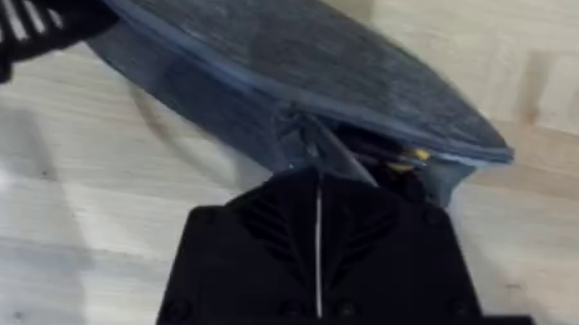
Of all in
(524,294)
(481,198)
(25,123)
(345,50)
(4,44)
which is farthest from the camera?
(524,294)

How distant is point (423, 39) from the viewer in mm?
270

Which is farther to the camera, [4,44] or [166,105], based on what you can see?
[166,105]

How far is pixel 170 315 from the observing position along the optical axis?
4.45 inches

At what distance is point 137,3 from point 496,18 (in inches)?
7.81

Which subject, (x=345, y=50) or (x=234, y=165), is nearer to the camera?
(x=345, y=50)

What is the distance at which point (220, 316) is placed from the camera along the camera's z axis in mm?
109

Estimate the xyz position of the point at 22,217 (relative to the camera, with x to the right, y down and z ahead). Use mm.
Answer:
(-171, 35, 312)

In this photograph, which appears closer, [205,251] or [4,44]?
[205,251]

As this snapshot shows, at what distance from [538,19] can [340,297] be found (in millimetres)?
234

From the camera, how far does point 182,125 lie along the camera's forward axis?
28.9cm

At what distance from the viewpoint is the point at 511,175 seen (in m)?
0.30

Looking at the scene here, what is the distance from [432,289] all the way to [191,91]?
162 mm

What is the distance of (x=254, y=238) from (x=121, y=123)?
7.20 inches

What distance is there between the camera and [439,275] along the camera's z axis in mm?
118

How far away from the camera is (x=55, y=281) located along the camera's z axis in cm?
33.1

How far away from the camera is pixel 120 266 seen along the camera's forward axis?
32.7cm

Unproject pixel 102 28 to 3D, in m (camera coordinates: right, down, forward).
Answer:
(-0.074, -0.053, 0.190)

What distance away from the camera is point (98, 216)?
312 millimetres

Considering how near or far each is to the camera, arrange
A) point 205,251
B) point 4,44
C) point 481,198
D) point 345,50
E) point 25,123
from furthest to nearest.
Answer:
point 481,198, point 25,123, point 345,50, point 4,44, point 205,251

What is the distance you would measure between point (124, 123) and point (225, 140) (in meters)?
0.07

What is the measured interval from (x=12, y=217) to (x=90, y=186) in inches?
2.22

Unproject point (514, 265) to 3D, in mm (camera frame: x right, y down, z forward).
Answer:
(161, 74, 332)
